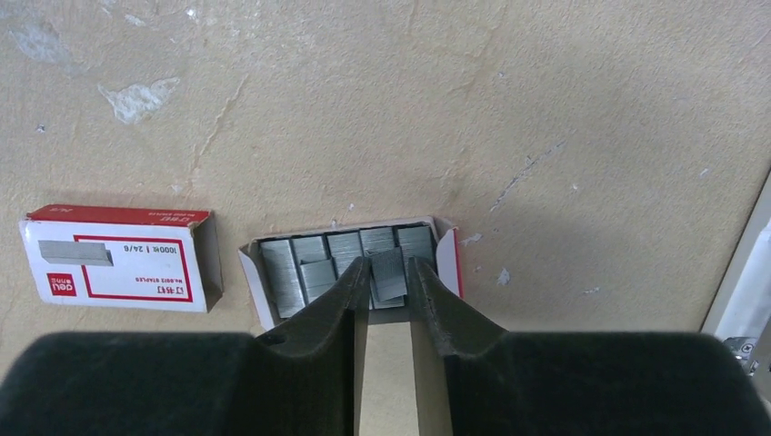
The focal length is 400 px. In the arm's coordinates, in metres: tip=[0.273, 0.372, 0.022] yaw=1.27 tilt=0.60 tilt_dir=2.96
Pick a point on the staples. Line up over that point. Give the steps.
Staples: at (341, 250)
Going straight down, the gripper lands at: (389, 259)
Error right in the picture ≈ -0.018 m
Error up in the picture ≈ 0.005 m
Picture right, in the arm's axes = (cos(yaw), sin(yaw)) = (cos(1.27), sin(1.27)) = (0.296, 0.955)
Picture up, in the arm's axes = (-sin(yaw), cos(yaw)) = (-0.955, 0.296)
Move = error right * picture right + error up * picture up = -0.018 * (0.296, 0.955) + 0.005 * (-0.955, 0.296) = (-0.010, -0.016) m
Target = tip + move = (0.273, 0.372) + (-0.010, -0.016) = (0.263, 0.356) m
Length of the move = sqrt((-0.010)^2 + (-0.016)^2) = 0.019 m
Lined up before the move (within 0.02 m)? 0.019 < 0.02, so yes
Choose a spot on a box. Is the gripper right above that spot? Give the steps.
Box: at (118, 259)
Going straight down, the gripper lands at: (389, 259)
Error right in the picture ≈ -0.103 m
Error up in the picture ≈ 0.002 m
Picture right, in the arm's axes = (cos(yaw), sin(yaw)) = (cos(1.27), sin(1.27)) = (0.296, 0.955)
Picture up, in the arm's axes = (-sin(yaw), cos(yaw)) = (-0.955, 0.296)
Move = error right * picture right + error up * picture up = -0.103 * (0.296, 0.955) + 0.002 * (-0.955, 0.296) = (-0.032, -0.098) m
Target = tip + move = (0.273, 0.372) + (-0.032, -0.098) = (0.241, 0.274) m
Length of the move = sqrt((-0.032)^2 + (-0.098)^2) = 0.103 m
Lined up (within 0.02 m)? 0.103 >= 0.02, so no
